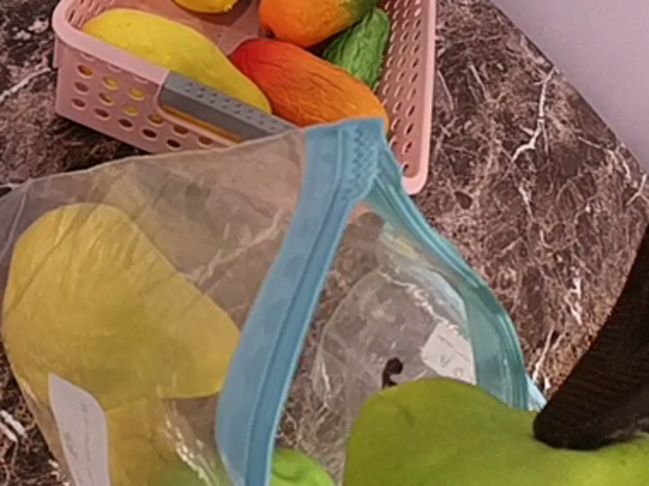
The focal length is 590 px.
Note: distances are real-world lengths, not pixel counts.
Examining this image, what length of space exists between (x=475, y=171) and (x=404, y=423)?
1.311 ft

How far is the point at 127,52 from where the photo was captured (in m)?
0.254

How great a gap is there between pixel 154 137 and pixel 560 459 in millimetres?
285

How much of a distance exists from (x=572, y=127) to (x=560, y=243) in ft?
0.537

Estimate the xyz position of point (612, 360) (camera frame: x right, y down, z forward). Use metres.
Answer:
(0.050, 0.020, 0.092)

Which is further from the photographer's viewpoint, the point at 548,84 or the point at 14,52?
the point at 548,84

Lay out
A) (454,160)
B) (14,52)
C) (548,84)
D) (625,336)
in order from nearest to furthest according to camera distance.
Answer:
(625,336) < (14,52) < (454,160) < (548,84)

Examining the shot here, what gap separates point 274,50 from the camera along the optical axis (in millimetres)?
347

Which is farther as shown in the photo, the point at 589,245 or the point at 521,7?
the point at 521,7

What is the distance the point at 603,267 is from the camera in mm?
510

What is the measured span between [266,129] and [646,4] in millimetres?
544

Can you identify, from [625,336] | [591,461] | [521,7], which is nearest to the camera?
[591,461]

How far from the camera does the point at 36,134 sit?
0.999ft

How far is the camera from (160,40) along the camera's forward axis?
0.913 feet

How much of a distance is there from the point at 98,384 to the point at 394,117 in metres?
0.261

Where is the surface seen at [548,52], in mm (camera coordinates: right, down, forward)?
(284, -234, 674)

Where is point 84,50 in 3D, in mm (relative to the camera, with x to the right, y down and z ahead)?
(-109, -89, 244)

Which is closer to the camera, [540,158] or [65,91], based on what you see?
[65,91]

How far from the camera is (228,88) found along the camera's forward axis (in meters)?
0.306

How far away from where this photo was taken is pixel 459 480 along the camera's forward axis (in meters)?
0.078

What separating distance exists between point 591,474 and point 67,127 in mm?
322

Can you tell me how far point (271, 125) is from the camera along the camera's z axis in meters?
0.274

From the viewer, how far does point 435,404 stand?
0.315 ft
